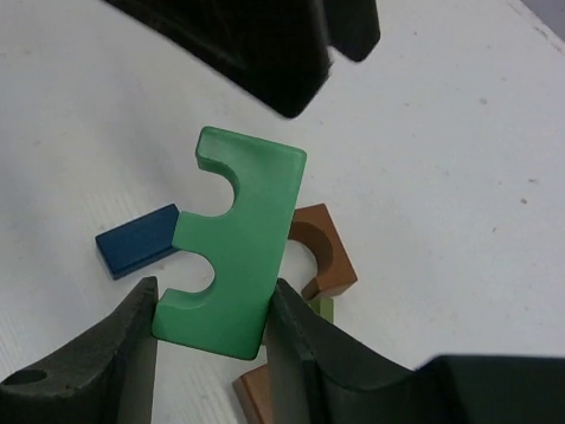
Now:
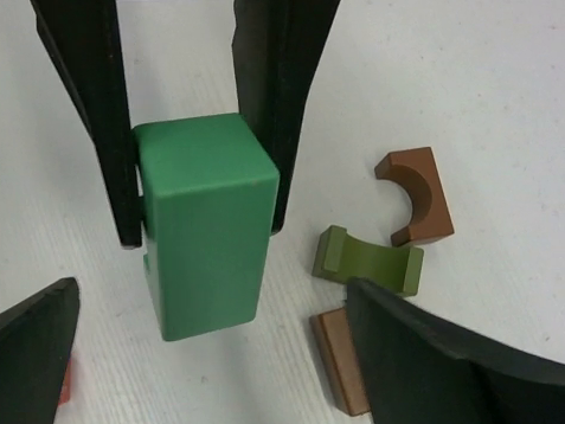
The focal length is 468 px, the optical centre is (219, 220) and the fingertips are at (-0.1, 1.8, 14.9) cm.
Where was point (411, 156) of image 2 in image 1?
[308, 213]
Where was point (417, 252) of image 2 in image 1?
[327, 303]
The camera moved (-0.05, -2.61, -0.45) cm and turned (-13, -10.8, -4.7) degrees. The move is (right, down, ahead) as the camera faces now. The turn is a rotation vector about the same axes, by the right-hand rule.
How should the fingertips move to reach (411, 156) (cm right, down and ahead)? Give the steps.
In image 1: (308, 213)
Lens distortion: small
With the camera's turn undone = (308, 213) rotated by (13, 10.8, 4.7) degrees = (413, 113)
Disparity in y = 113 - 156 = -43 px
Pixels from centre = 113 - 220 = -107 px
Depth = (focal length × move down - pixels from centre × move ahead) / disparity = (468 × (-2.61) - (-107) × (-0.45)) / (-43) = (-1221.48 - 48.15) / (-43) = -1269.63 / (-43) = 29.5 cm
Right of the camera = (x - centre x) × depth / focal length = (411 - 219) × 29.5 / 468 = 12.1 cm
Down from the camera = (y - centre y) × depth / focal length = (156 - 220) × 29.5 / 468 = -4.0 cm
From the fingertips = (right, down, depth) - fingertips = (12.1, -4.0, 29.5) - (-0.1, 1.8, 14.9) = (12.2, -5.8, 14.6) cm
Between the fingers? no
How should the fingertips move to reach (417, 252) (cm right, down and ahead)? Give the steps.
In image 1: (327, 303)
Lens distortion: small
With the camera's turn undone = (327, 303) rotated by (13, 10.8, 4.7) degrees = (420, 210)
Disparity in y = 210 - 252 = -42 px
Pixels from centre = 210 - 220 = -10 px
Depth = (focal length × move down - pixels from centre × move ahead) / disparity = (468 × (-2.61) - (-10) × (-0.45)) / (-42) = (-1221.48 - 4.5) / (-42) = -1225.98 / (-42) = 29.2 cm
Right of the camera = (x - centre x) × depth / focal length = (417 - 219) × 29.2 / 468 = 12.4 cm
Down from the camera = (y - centre y) × depth / focal length = (252 - 220) × 29.2 / 468 = 2.0 cm
From the fingertips = (right, down, depth) - fingertips = (12.4, 2.0, 29.2) - (-0.1, 1.8, 14.9) = (12.5, 0.2, 14.3) cm
Between the fingers? no
